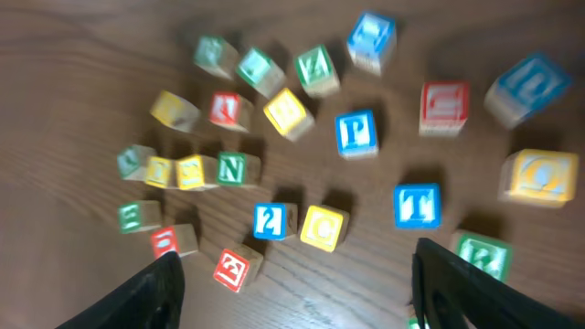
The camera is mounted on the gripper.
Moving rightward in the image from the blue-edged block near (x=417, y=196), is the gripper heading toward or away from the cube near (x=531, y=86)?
Toward.

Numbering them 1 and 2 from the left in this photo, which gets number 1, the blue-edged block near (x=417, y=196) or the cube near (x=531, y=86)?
The blue-edged block.

